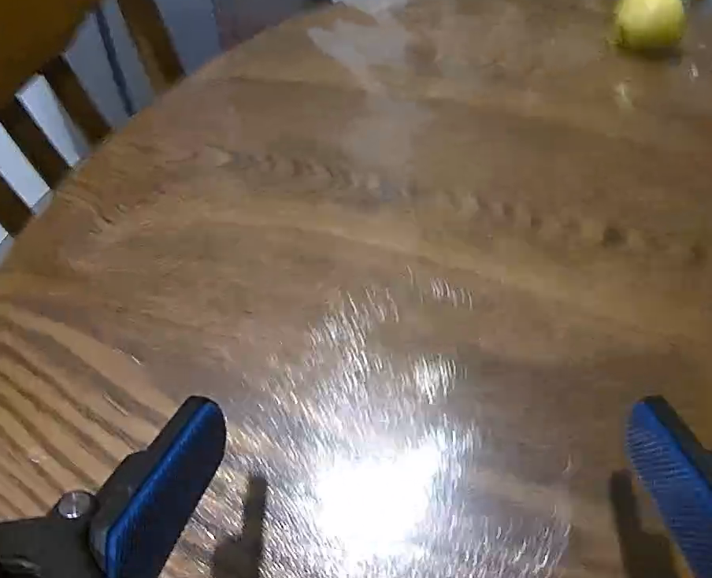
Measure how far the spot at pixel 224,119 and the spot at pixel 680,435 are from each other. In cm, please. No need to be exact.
27 cm
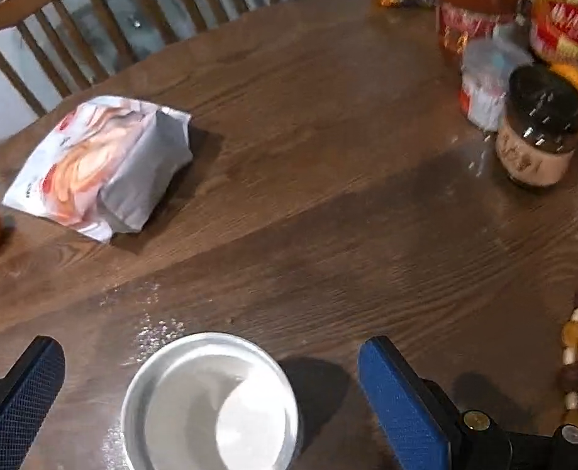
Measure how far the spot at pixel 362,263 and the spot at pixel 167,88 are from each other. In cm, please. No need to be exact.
30 cm
